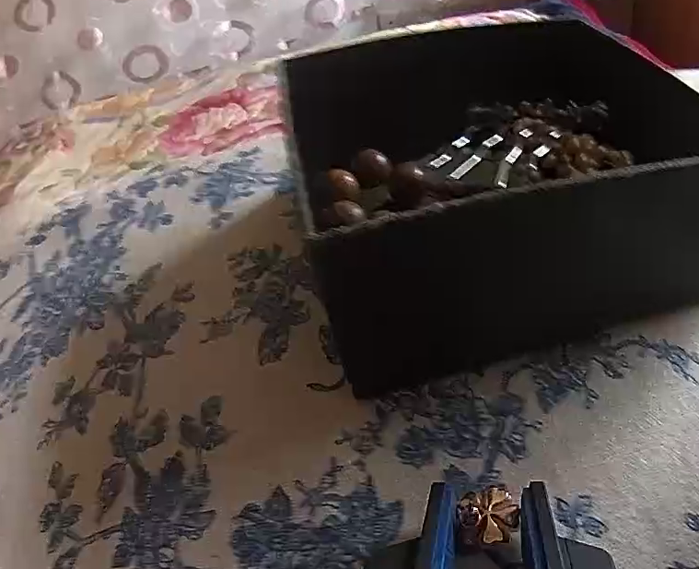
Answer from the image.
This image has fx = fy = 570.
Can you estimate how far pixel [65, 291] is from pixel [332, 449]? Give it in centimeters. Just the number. 15.6
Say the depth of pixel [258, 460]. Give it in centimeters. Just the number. 15.0
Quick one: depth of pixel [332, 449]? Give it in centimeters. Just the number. 14.8
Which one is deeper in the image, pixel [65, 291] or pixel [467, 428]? pixel [65, 291]
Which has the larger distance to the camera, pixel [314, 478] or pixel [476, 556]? pixel [314, 478]
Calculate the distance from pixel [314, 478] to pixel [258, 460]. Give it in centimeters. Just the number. 1.8
